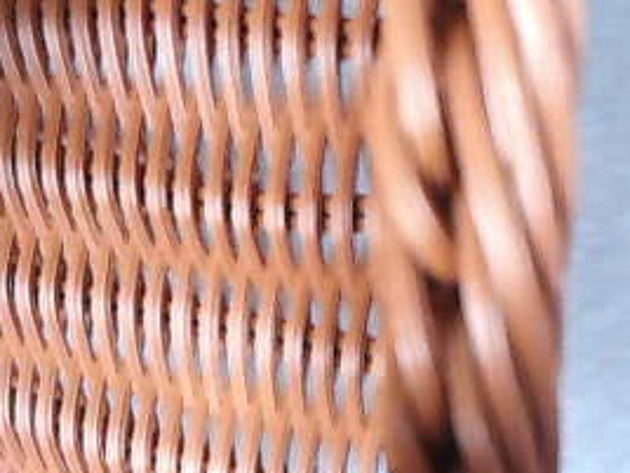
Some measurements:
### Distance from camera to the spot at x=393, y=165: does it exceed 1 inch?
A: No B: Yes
B

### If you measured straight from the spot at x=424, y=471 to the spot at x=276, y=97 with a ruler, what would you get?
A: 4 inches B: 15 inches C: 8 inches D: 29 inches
A

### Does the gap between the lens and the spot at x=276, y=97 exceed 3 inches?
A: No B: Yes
B

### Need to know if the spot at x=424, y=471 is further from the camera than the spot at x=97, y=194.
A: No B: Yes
A

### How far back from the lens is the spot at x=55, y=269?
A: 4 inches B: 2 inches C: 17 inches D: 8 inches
D

